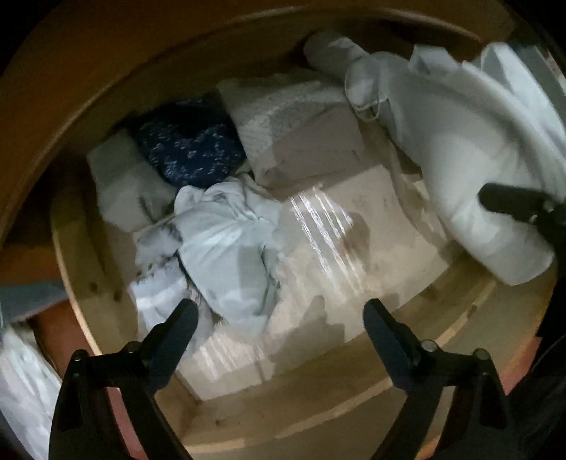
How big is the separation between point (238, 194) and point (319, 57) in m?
0.14

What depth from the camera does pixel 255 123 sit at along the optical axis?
0.13 m

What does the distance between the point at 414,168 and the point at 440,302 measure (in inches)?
5.15

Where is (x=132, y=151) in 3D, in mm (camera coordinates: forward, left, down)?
(126, 112, -67)

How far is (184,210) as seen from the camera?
0.458 ft

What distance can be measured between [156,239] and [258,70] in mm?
171

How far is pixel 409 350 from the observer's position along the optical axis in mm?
63

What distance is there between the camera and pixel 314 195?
0.578 feet

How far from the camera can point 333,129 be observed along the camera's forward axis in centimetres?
13.0

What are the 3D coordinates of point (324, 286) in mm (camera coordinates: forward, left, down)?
(173, -35, 37)

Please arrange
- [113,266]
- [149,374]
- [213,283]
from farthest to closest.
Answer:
1. [113,266]
2. [213,283]
3. [149,374]

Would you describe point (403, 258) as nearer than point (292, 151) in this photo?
No

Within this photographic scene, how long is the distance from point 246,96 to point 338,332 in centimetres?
20.4

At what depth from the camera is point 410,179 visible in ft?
0.59

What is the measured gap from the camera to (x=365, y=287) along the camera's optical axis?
17.5cm

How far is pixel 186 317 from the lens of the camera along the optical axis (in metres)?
0.09

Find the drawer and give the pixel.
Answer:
(88, 255)

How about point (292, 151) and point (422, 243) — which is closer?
point (292, 151)
